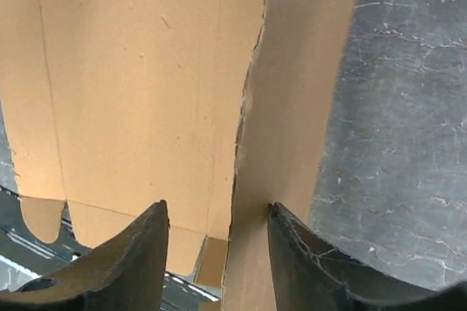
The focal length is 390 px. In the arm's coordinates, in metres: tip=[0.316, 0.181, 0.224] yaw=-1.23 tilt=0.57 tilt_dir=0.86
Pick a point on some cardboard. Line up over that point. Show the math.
Cardboard: pixel (167, 68)
Going straight down, the gripper lands at: (293, 96)
Offset right in the picture ≈ -0.117 m
Offset up in the picture ≈ 0.019 m
Picture right, in the arm's axes = (cos(yaw), sin(yaw)) = (cos(-1.23), sin(-1.23)) = (0.334, -0.942)
Picture up, in the arm's axes = (-sin(yaw), cos(yaw)) = (0.942, 0.334)
Move = offset right * picture right + offset up * picture up = -0.117 * (0.334, -0.942) + 0.019 * (0.942, 0.334) = (-0.021, 0.117) m
Target = tip + move = (0.316, 0.181) + (-0.021, 0.117) = (0.295, 0.298) m
Distance to move = sqrt((-0.021)^2 + 0.117^2) = 0.119 m
Lined up before moving (within 0.02 m)? 0.119 >= 0.02, so no
